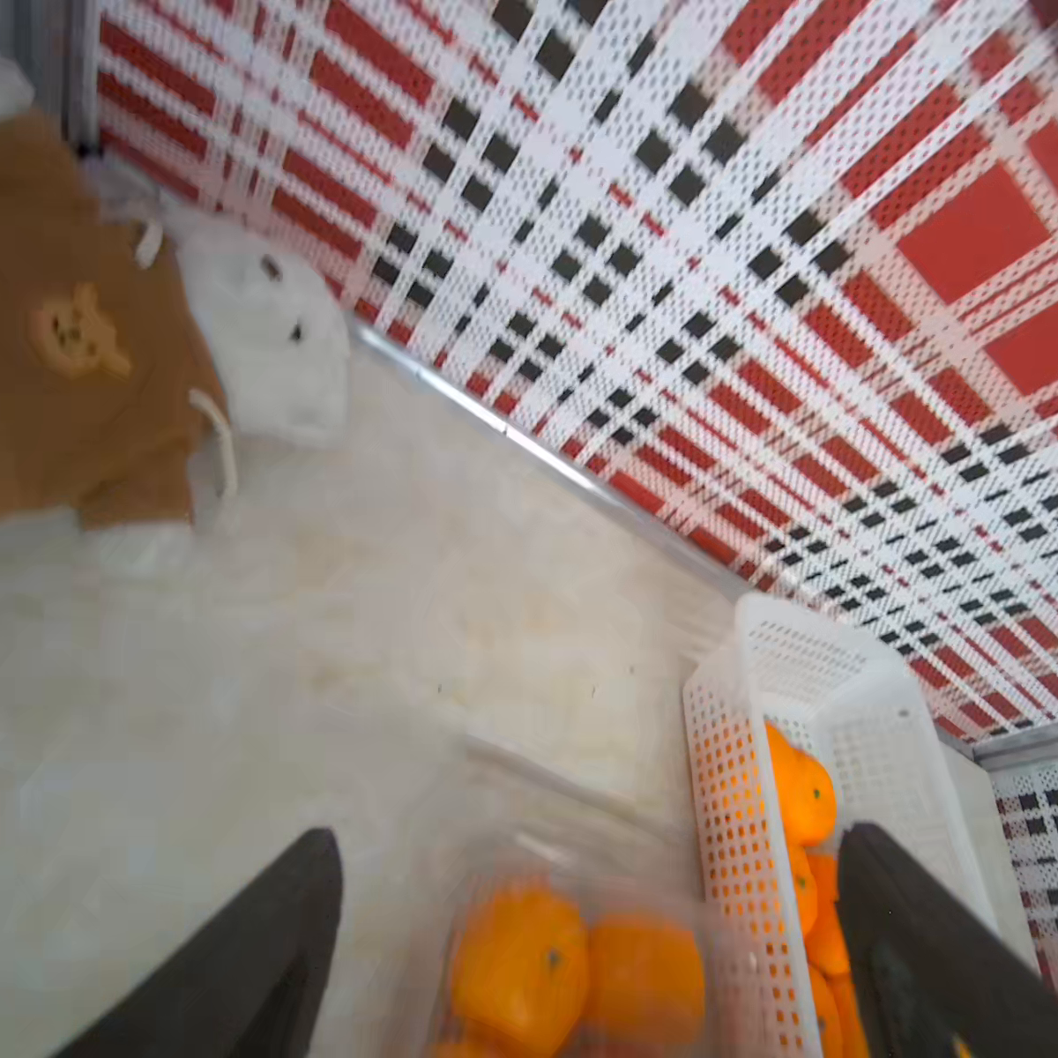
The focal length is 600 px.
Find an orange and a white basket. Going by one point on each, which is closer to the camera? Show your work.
Orange: pixel (517, 967), depth ≈ 29.3 cm
White basket: pixel (805, 674), depth ≈ 56.9 cm
Depths: 29.3 < 56.9
Answer: orange
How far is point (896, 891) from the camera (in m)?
0.08
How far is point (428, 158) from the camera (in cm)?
41.2
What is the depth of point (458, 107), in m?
0.39
